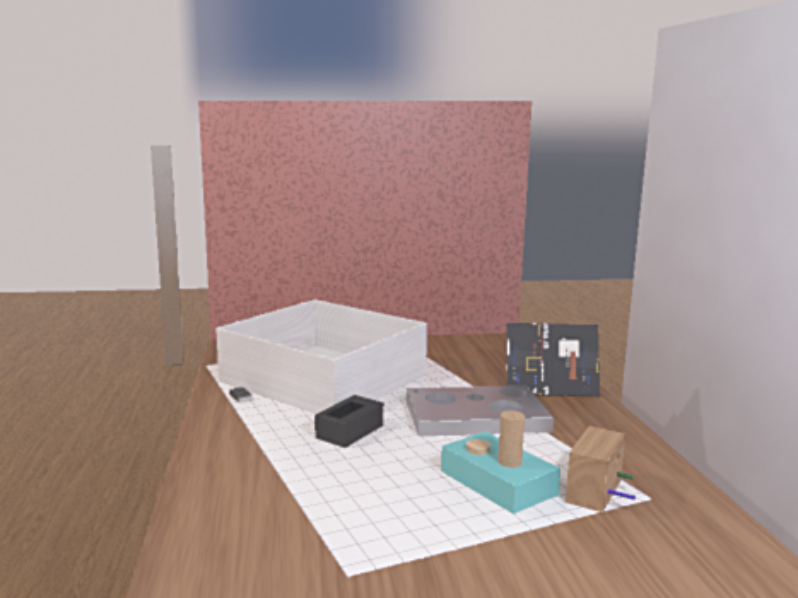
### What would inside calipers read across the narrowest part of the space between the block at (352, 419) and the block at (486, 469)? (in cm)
11.0

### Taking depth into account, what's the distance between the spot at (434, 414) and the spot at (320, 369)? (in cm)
14.5

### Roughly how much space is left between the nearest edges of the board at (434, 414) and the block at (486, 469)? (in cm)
5.3

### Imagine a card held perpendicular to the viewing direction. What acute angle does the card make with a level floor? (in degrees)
76

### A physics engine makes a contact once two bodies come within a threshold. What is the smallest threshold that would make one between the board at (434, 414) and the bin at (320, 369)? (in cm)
3.4

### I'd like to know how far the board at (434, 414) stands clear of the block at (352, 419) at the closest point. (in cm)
3.6

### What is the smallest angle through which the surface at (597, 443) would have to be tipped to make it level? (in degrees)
0

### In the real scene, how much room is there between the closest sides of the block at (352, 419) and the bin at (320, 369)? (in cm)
1.3

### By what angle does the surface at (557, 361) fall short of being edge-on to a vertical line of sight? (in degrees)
26

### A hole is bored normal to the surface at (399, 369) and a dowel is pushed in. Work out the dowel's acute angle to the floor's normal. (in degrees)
90

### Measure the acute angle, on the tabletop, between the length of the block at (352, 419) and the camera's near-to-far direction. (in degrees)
33

